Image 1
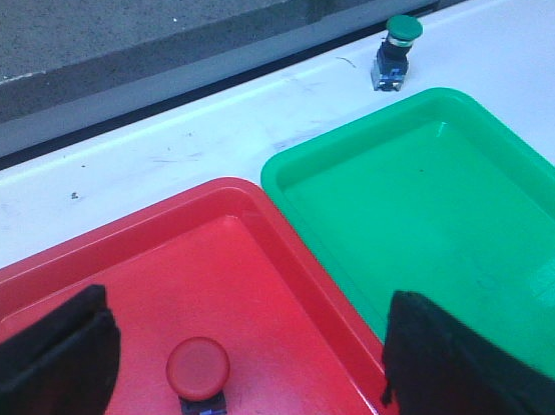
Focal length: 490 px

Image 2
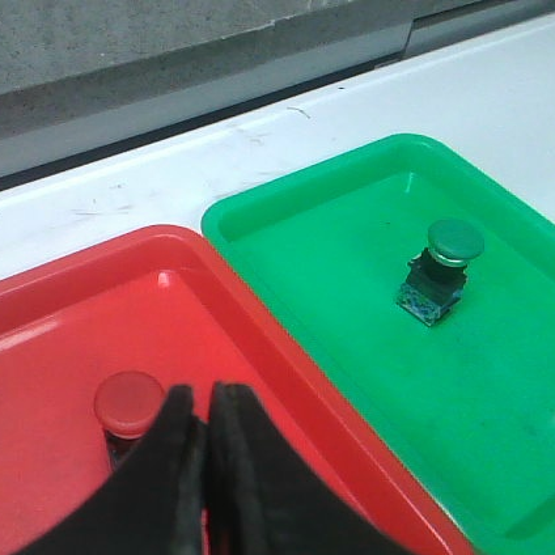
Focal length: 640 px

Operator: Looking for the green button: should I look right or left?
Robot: Right
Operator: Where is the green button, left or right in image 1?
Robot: Right
